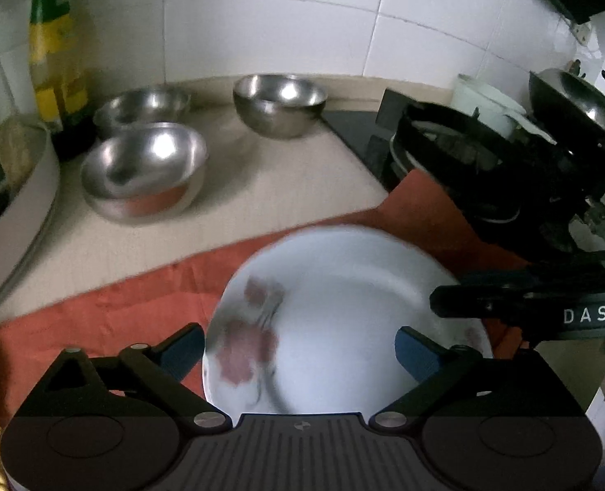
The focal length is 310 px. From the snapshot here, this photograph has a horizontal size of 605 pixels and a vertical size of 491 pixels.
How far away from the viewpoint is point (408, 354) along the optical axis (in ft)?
0.39

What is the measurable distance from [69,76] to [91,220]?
0.18m

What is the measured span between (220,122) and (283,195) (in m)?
0.15

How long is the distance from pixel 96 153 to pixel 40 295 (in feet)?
0.46

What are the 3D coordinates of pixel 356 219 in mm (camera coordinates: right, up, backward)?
(49, 23, -275)

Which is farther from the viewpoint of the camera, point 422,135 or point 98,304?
point 422,135

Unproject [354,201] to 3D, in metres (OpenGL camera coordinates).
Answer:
(0.050, 0.042, -0.292)

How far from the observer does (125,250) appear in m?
0.22

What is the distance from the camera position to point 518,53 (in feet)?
1.66

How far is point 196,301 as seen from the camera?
0.20 metres

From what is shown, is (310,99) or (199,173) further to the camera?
(310,99)

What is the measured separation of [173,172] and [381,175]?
21.7 cm

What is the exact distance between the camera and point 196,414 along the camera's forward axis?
6.1 cm

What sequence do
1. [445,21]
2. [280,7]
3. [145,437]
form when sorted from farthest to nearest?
[445,21] → [280,7] → [145,437]

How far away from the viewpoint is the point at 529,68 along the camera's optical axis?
0.56 m

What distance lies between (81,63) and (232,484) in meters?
0.40

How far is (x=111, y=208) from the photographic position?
204 millimetres

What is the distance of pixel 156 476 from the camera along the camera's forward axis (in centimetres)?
3.8

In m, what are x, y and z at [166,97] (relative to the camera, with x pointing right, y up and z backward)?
(-0.166, 0.184, -0.322)

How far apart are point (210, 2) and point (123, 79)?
0.14 meters

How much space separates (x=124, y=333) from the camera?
0.18 m

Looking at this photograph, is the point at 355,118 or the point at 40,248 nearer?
the point at 40,248

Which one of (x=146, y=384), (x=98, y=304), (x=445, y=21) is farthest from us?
(x=445, y=21)
